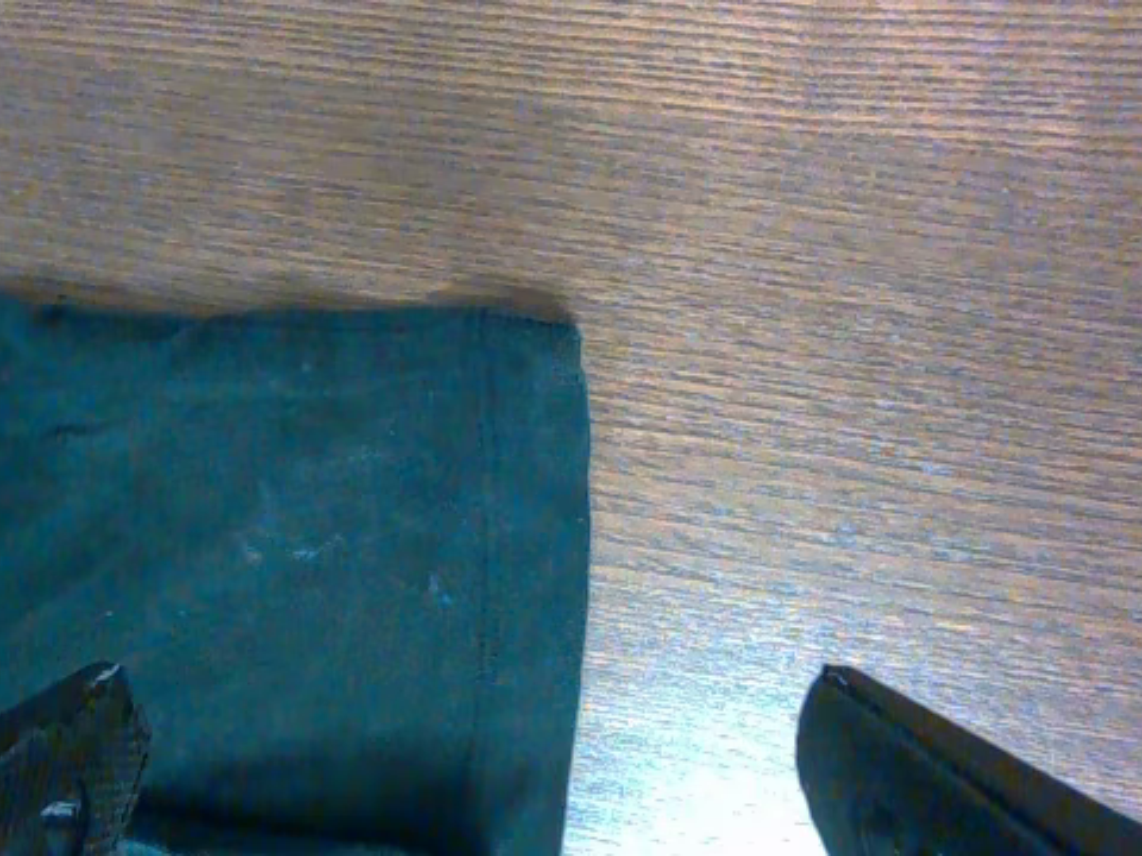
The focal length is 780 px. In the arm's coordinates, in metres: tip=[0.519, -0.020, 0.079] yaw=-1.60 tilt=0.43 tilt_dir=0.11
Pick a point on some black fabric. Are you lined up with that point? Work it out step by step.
Black fabric: at (251, 502)
Going straight down, the gripper lands at: (493, 575)
Error right in the image ≈ -0.058 m
Error up in the image ≈ 0.016 m
Image right, in the arm's axes = (cos(yaw), sin(yaw)) = (cos(-1.60), sin(-1.60)) = (-0.029, -1.000)
Image up, in the arm's axes = (-sin(yaw), cos(yaw)) = (1.000, -0.029)
Move = error right × image right + error up × image up = -0.058 × (-0.029, -1.000) + 0.016 × (1.000, -0.029) = (0.018, 0.058) m
Target = tip + move = (0.519, -0.020) + (0.018, 0.058) = (0.537, 0.038) m
Length of the move = √(0.018² + 0.058²) = 0.061 m
Lined up (within 0.02 m)? 0.061 ≥ 0.02, so no
